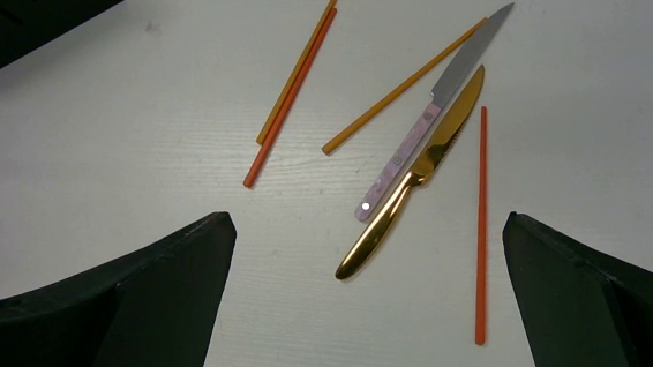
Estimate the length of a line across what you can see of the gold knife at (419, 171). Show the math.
True span: about 19.7 cm
Edge pixels: (345, 278), (483, 82)
Span in pixels = sqrt((483 - 345)^2 + (278 - 82)^2) = 240 px
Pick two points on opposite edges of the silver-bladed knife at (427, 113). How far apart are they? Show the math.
True span: about 22.1 cm
Edge pixels: (356, 217), (500, 10)
Span in pixels = sqrt((500 - 356)^2 + (217 - 10)^2) = 252 px
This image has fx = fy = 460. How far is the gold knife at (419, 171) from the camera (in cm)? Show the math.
Depth = focal length * true span / span in pixels = 460 * 19.7 / 240 = 37.8 cm
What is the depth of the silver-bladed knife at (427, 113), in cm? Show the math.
Depth = focal length * true span / span in pixels = 460 * 22.1 / 252 = 40.3 cm
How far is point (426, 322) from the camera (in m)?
0.339
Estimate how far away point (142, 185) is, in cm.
41.5
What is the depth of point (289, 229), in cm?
37.8
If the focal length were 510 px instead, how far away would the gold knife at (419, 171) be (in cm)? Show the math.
Depth = focal length * true span / span in pixels = 510 * 19.7 / 240 = 41.9 cm
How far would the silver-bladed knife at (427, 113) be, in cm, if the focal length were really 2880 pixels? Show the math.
Depth = focal length * true span / span in pixels = 2880 * 22.1 / 252 = 252.6 cm
